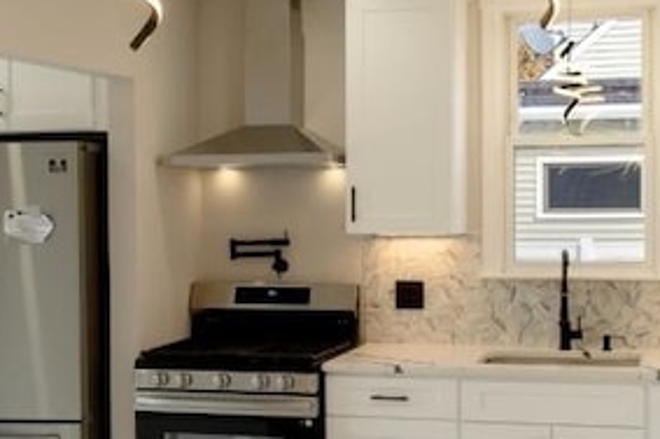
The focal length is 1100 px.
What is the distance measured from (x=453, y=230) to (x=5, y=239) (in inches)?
71.4

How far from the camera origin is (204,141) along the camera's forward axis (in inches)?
199

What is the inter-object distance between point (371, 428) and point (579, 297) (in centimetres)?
110

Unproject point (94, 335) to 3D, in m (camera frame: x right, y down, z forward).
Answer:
(-0.96, 0.47, 4.57)

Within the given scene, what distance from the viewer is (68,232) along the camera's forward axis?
14.6 ft

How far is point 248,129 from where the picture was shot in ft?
16.0

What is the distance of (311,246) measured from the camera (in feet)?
16.5

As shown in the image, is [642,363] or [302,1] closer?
[642,363]

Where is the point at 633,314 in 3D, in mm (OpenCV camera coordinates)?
(1296, 404, 4604)

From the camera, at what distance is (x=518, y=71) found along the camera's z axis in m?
4.78

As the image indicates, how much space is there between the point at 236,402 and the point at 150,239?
0.82 metres

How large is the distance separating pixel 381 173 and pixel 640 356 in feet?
4.30

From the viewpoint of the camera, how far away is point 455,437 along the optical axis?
423cm

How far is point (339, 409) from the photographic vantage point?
4.32 m

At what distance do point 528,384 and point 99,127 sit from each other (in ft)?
6.67

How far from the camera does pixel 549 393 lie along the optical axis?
163 inches

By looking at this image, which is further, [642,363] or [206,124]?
[206,124]

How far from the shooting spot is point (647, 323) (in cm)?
459

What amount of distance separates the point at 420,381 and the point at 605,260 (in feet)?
3.28

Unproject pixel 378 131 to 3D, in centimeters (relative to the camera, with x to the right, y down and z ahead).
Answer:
(21, -37, 460)
